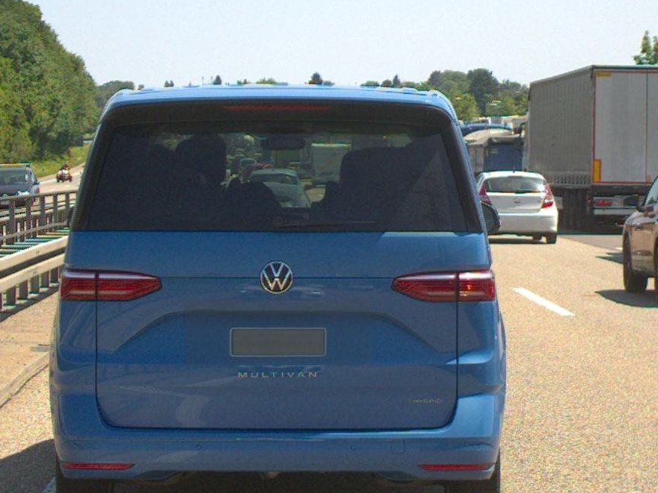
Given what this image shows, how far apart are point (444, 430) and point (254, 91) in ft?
5.51

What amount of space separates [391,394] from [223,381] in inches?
26.3

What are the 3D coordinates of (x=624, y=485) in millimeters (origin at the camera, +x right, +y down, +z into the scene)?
(1429, 1153, 12705)

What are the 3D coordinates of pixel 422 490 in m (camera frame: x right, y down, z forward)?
(0.38, 0.99, 10.68)

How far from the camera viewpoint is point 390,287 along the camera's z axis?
33.9 feet

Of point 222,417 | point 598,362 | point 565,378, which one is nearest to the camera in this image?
point 222,417

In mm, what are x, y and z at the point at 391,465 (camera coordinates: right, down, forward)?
(247, 853, 10267)

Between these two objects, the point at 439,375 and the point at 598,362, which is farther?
the point at 598,362

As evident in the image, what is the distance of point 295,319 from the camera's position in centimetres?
1032

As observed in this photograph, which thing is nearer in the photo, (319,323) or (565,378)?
(319,323)

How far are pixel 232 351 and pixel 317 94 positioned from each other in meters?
1.12

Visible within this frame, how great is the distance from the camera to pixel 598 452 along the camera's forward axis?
14236mm

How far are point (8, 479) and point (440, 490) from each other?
299 cm

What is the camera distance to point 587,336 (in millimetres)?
23306

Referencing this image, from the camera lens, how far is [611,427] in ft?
50.9

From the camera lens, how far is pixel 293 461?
1022cm

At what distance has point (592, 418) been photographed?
52.6ft

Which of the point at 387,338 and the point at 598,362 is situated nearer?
the point at 387,338

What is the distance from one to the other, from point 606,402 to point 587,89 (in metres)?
50.0

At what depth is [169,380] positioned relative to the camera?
1034cm

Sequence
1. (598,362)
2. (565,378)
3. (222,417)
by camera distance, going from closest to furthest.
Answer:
1. (222,417)
2. (565,378)
3. (598,362)

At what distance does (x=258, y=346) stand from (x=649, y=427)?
221 inches

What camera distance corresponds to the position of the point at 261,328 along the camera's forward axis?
34.2 ft
